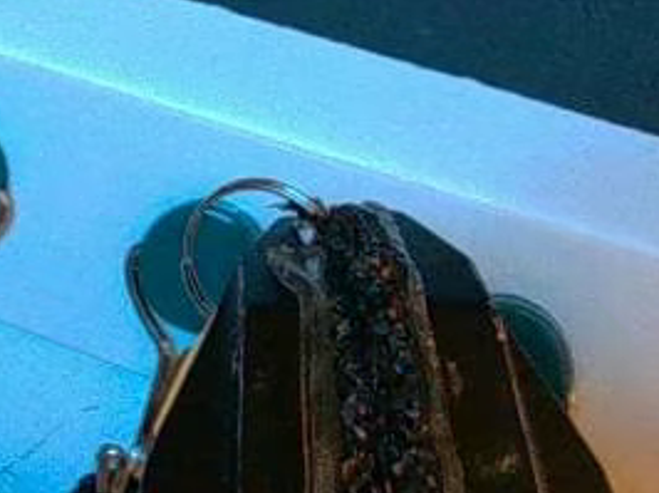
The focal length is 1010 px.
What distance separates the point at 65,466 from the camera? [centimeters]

15.2 centimeters

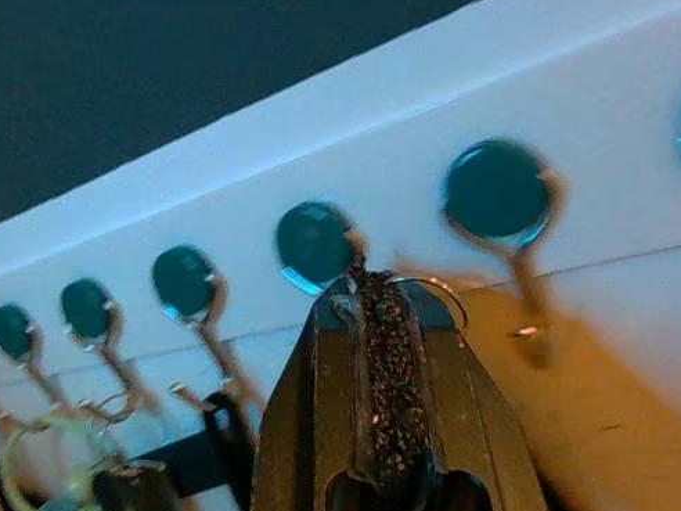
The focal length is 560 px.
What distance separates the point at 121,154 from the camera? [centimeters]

14.7 centimeters

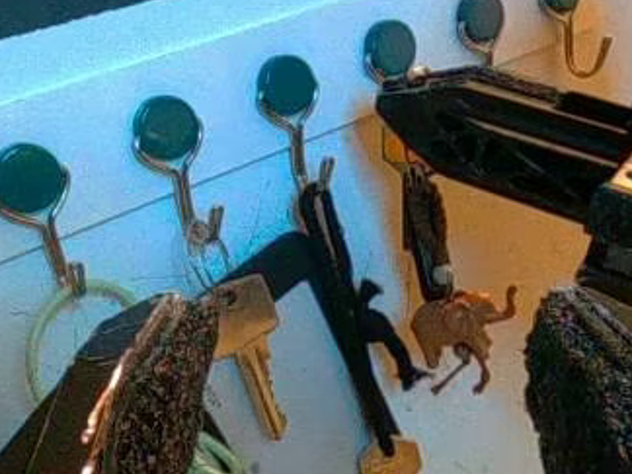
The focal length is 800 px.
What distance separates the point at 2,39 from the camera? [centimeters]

21.1 centimeters

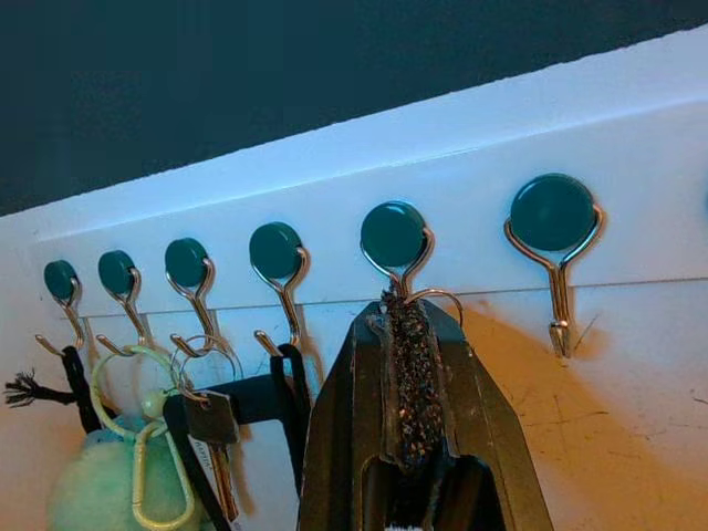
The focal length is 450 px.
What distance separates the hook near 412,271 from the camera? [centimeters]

12.7 centimeters

